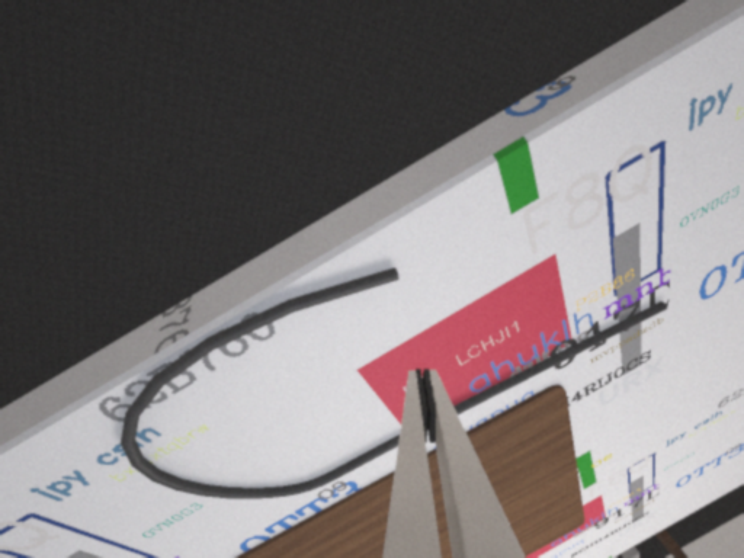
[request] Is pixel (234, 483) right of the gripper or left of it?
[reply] The answer is left.
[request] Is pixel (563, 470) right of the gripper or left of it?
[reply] The answer is right.
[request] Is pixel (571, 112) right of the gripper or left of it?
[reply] The answer is right.
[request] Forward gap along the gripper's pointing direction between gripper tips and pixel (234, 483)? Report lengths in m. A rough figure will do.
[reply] 0.03 m in the pointing direction.
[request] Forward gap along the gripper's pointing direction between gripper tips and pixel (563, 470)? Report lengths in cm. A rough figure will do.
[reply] 10 cm forward.
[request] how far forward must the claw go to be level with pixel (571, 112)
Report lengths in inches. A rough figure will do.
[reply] Something like 2 in.
